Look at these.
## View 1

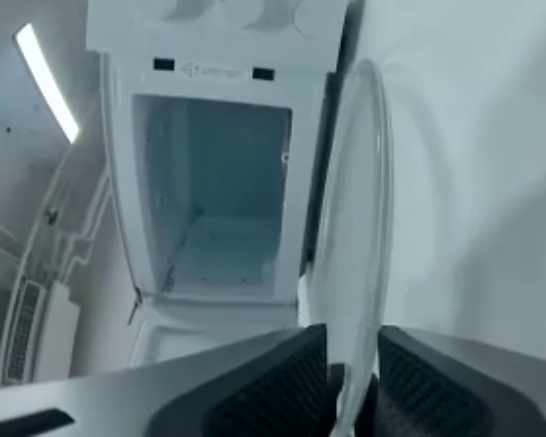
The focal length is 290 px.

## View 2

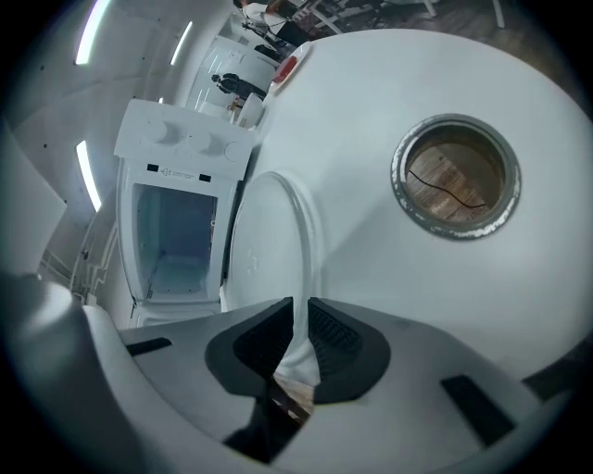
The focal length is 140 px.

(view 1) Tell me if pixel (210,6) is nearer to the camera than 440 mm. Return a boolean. true
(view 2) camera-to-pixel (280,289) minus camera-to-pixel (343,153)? 44 mm
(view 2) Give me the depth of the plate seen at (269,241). 169 mm
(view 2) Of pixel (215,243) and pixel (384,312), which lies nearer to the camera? pixel (384,312)
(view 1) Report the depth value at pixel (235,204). 640 mm
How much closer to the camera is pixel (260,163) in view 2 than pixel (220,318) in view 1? 185 mm
